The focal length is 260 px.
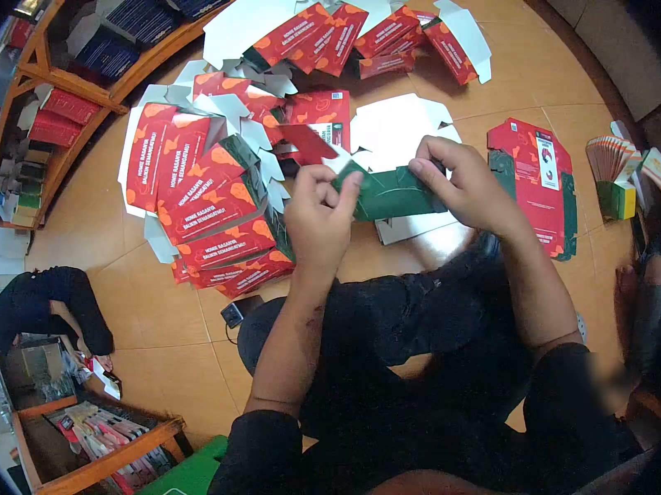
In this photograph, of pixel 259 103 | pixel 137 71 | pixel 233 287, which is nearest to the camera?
pixel 259 103

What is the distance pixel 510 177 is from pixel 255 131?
1.950ft

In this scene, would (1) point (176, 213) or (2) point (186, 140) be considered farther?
(1) point (176, 213)

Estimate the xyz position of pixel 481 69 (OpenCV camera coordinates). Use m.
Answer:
(0.453, -0.528, 0.513)

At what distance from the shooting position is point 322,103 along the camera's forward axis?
20.28 inches

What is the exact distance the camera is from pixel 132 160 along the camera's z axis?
282mm

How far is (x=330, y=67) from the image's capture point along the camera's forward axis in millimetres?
426

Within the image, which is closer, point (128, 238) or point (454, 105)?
point (454, 105)

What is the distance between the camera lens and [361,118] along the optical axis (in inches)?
23.12

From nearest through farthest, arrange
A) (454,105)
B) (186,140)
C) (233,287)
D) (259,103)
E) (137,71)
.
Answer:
(186,140), (259,103), (233,287), (454,105), (137,71)

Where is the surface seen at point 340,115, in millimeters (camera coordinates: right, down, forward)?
(25, -294, 511)

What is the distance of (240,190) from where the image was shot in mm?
342

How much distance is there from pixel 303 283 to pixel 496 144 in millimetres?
598

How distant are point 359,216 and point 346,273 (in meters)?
0.29

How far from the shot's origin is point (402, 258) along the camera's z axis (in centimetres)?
57.3

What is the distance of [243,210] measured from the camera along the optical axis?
0.36 m

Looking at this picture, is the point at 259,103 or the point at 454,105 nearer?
the point at 259,103

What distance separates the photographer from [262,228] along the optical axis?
37.7cm

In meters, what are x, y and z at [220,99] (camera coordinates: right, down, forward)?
(-0.196, -0.268, 0.369)

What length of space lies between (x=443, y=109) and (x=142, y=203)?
0.69m

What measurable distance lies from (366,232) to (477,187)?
1.236ft

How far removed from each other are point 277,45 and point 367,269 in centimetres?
50.6

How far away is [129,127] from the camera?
35.9 centimetres
